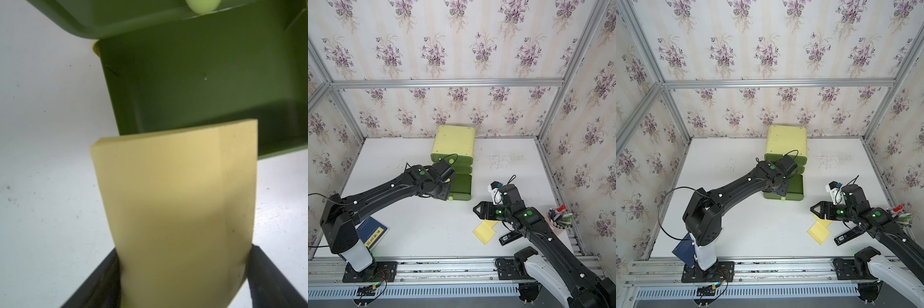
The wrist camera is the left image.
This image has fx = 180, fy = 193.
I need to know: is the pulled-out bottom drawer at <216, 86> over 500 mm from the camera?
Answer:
no
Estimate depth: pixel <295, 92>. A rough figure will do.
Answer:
~176 mm
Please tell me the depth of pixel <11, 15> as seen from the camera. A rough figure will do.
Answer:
~263 mm
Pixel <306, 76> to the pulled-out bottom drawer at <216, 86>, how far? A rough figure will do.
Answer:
~93 mm
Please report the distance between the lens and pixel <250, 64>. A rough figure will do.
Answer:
~191 mm
